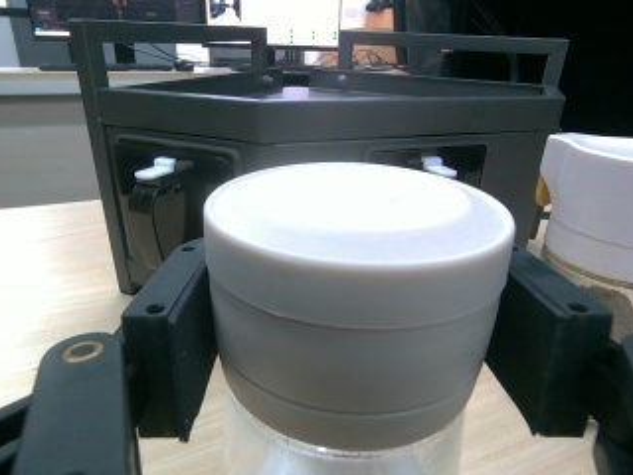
### Which object has the greater depth, the point at <179, 305> or the point at <22, 167>?
the point at <22, 167>

### Find a jar and give the pixel.
<359, 297>

